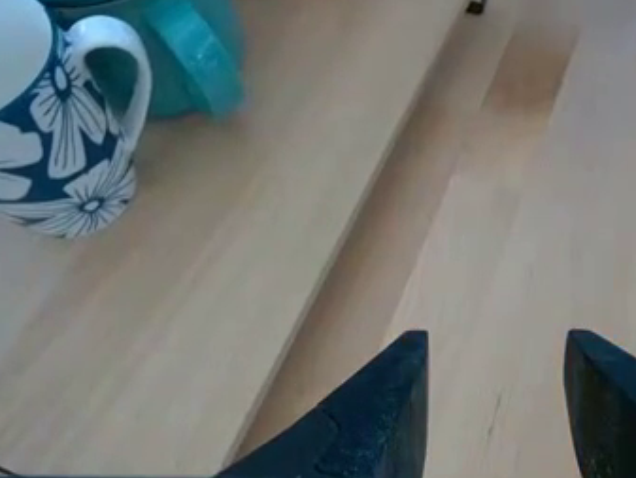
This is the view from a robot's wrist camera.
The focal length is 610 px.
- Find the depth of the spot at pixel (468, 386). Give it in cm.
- 32.8 cm
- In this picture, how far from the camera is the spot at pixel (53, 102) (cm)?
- 28.0 cm
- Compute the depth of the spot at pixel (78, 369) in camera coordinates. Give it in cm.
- 31.7 cm
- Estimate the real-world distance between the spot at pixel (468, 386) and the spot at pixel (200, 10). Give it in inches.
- 9.6 in
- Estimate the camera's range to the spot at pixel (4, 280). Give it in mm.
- 345 mm
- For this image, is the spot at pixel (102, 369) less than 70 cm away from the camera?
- yes
